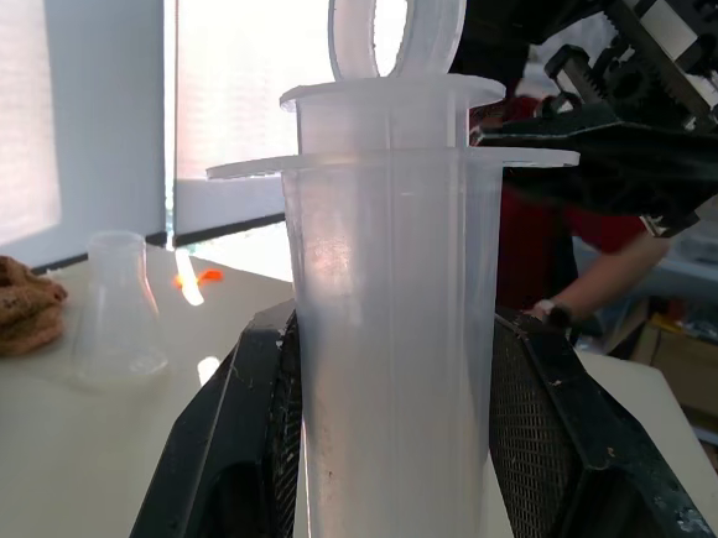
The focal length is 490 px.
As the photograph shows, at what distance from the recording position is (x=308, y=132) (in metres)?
0.078

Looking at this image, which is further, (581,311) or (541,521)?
(581,311)

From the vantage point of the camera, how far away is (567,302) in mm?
937

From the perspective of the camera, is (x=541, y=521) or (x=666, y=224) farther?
(x=666, y=224)

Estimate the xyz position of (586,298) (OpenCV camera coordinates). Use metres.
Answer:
(0.426, 0.056, 0.925)

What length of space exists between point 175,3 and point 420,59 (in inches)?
42.57

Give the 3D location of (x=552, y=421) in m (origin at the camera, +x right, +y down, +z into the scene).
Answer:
(0.025, 0.020, 0.064)

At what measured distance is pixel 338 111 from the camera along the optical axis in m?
0.074

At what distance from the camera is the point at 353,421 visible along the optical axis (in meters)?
0.086

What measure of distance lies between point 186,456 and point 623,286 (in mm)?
1000

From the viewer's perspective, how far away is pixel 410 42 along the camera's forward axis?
0.075 metres

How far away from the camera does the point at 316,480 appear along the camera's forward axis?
0.318ft

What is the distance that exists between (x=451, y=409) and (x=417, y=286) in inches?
0.93

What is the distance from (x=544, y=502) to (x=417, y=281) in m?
0.036

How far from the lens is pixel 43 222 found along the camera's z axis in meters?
0.837

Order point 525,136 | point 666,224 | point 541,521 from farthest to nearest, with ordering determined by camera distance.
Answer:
point 666,224
point 525,136
point 541,521

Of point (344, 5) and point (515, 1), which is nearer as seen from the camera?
point (344, 5)

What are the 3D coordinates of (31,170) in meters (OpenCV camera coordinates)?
(-0.550, -0.167, 0.801)

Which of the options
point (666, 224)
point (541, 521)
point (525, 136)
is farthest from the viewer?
point (666, 224)

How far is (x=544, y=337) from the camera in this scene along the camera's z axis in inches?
3.09

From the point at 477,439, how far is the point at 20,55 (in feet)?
3.068

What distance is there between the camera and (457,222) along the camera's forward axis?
77 millimetres

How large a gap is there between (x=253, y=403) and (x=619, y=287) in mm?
989
